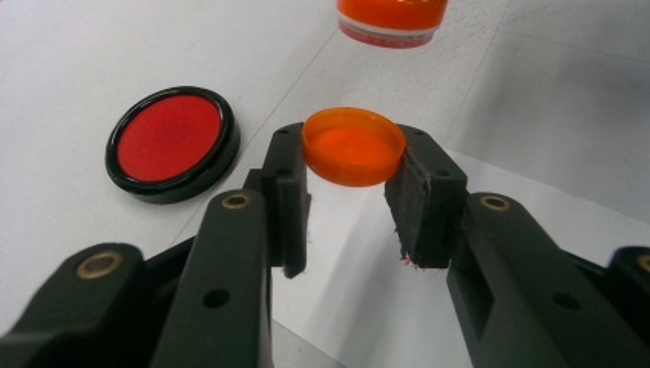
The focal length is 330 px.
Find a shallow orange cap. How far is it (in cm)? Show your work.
Location: (353, 141)
Edge pixels: (303, 137), (400, 156)
Size in the image = √((400 - 303)² + (156 - 137)²) = 99 px
Physical size ≈ 2.5 cm
Depth = focal length × physical size / size in the image = 330 × 2.5 / 99 = 8.3 cm
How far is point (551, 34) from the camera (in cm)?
19.2
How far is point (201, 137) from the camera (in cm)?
16.9
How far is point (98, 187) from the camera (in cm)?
17.6
